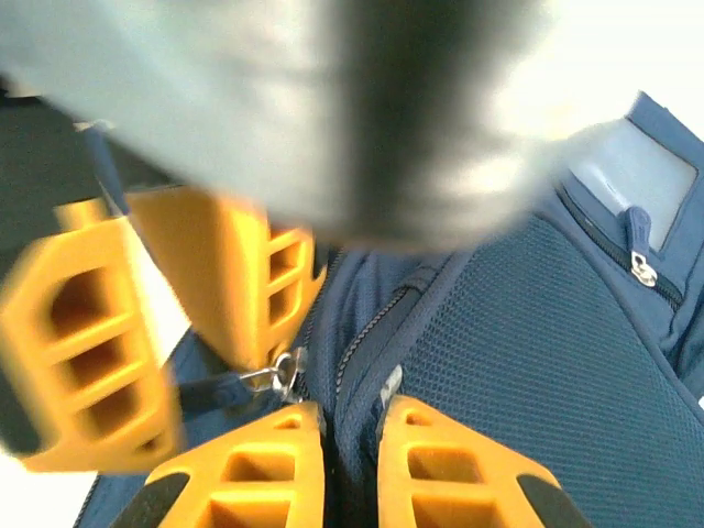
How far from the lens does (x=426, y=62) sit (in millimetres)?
42

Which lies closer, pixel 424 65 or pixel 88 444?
pixel 424 65

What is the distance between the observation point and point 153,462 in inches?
3.26

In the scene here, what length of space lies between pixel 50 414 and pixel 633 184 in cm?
28.0

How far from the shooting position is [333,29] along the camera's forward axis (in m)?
0.042

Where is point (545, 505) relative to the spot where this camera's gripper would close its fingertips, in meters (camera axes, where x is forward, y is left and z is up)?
(-0.039, -0.024, 0.004)

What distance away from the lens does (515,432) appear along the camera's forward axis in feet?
0.458

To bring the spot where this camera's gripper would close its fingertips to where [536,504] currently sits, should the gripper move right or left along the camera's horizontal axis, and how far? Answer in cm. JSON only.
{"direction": "right", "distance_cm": 2.3}

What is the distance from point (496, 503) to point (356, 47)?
0.060 m

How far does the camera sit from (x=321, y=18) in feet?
0.137

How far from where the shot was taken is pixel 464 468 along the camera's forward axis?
0.073 meters

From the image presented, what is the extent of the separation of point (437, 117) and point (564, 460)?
0.486 ft

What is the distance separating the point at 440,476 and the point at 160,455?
0.054 metres

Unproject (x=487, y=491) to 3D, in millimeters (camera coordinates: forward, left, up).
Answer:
(59, -18, -32)

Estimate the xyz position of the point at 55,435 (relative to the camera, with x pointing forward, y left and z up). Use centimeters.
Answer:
(6.4, 4.5, -2.6)

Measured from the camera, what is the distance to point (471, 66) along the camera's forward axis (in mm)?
41

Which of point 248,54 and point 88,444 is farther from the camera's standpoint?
point 88,444

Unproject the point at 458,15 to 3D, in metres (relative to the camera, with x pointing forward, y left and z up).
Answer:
(0.039, -0.010, 0.023)

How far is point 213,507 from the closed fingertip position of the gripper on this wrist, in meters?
0.040

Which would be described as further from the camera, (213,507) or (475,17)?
(213,507)

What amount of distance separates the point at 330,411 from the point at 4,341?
5.6 centimetres

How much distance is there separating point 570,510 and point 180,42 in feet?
0.229

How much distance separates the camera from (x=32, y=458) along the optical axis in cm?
6.3

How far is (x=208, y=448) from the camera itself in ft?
0.228
